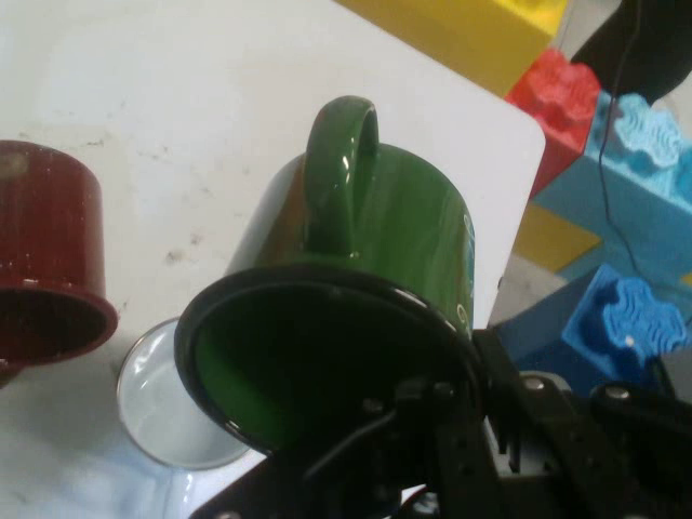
Question: Looking at this photo, would you say pixel (302,276) is nearer to the camera than pixel (606,117)? Write 1 for yes and 0 for no.
Answer: 1

Question: Find the distance between the red mug @ (43,271) and pixel (69,304). In cm, please. Leave out the unit.
Answer: 8.4

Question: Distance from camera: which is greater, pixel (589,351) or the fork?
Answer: not in this picture

